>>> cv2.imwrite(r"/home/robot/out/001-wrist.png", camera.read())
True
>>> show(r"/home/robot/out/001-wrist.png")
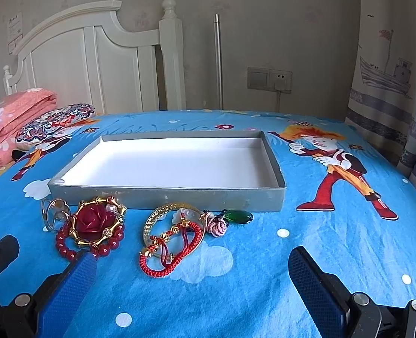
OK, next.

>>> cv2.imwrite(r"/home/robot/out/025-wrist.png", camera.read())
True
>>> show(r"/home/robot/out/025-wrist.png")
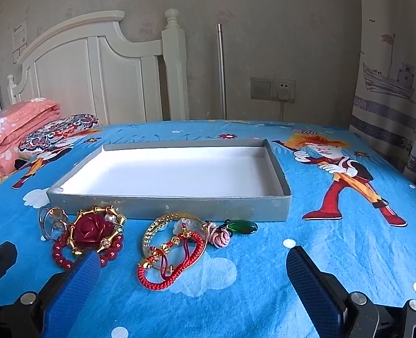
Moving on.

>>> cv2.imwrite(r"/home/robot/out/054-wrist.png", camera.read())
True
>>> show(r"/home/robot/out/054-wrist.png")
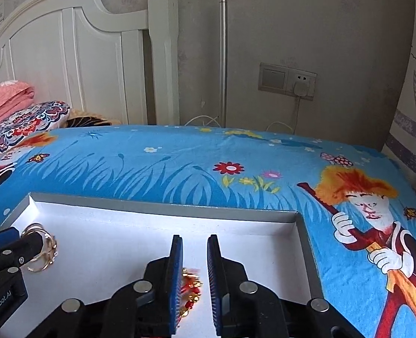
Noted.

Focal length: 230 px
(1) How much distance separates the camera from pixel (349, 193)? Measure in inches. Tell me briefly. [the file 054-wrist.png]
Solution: Roughly 10.7 inches from the viewpoint.
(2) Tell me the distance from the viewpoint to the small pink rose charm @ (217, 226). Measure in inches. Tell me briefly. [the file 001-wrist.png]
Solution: Maybe 8.4 inches.
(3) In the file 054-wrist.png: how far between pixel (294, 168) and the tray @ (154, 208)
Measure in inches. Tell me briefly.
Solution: Straight line: 8.6 inches.
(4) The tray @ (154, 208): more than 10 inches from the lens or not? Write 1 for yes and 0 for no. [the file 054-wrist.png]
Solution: 0
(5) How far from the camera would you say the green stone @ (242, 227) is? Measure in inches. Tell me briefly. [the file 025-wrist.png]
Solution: Maybe 8.8 inches.
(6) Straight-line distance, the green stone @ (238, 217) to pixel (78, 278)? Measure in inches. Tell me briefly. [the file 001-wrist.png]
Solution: Straight line: 7.1 inches.
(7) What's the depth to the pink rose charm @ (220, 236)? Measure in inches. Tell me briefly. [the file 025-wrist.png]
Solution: Maybe 7.8 inches.
